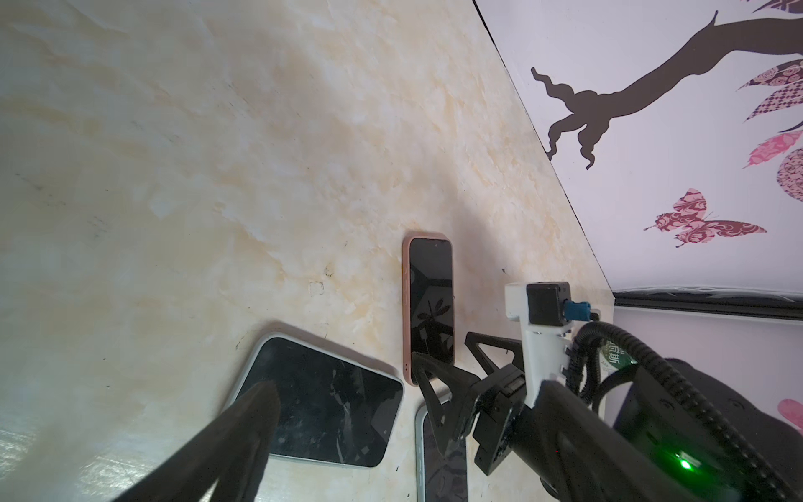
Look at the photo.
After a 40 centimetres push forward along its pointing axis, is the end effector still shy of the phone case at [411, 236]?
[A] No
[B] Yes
[A] No
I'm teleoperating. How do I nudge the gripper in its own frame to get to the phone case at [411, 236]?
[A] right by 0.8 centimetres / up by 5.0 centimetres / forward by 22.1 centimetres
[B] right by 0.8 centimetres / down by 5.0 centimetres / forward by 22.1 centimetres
[B] right by 0.8 centimetres / down by 5.0 centimetres / forward by 22.1 centimetres
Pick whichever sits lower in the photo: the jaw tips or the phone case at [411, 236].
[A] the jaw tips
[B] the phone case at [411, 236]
[A] the jaw tips
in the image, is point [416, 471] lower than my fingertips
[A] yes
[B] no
[A] yes
